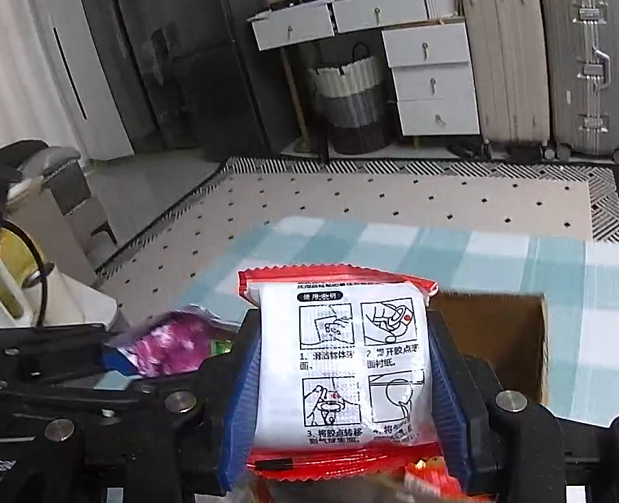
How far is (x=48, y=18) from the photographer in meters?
2.63

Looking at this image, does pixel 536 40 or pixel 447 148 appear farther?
pixel 447 148

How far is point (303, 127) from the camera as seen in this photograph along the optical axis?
226.2 cm

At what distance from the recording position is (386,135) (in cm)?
209.2

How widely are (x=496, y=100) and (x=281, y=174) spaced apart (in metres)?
1.12

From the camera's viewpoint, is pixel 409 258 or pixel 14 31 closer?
pixel 409 258

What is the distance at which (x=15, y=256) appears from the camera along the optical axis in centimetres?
75.5

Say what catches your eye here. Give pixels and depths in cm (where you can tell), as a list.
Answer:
- purple bag (170, 339)
- red-and-white packet (345, 363): 10.5 cm
- cardboard box (502, 335): 32.5 cm

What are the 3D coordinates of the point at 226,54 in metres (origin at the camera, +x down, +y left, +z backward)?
(-1.046, 0.464, -2.056)

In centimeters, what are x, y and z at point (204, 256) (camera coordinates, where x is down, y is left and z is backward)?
(2.3, 42.8, -168.0)

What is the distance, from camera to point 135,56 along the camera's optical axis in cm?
251.8

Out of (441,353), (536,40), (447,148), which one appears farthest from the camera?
(447,148)

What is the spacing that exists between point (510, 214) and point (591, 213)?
0.31m

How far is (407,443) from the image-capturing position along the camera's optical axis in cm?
9.6

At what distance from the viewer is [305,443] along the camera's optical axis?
3.88 inches

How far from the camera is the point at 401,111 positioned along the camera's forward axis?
190.2cm

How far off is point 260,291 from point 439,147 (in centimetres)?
200.2

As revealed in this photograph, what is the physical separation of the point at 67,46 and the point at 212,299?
3.35 metres
